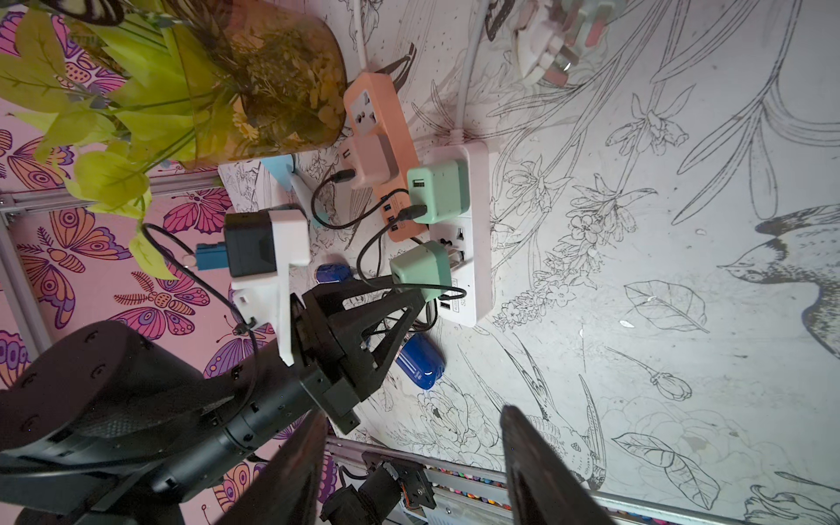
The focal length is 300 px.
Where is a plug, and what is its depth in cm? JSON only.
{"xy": [365, 154], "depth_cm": 26.6}
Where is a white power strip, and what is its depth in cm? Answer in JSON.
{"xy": [465, 230], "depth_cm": 25.8}
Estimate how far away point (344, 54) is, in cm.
33.9
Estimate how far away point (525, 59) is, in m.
0.191
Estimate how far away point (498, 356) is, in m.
0.314
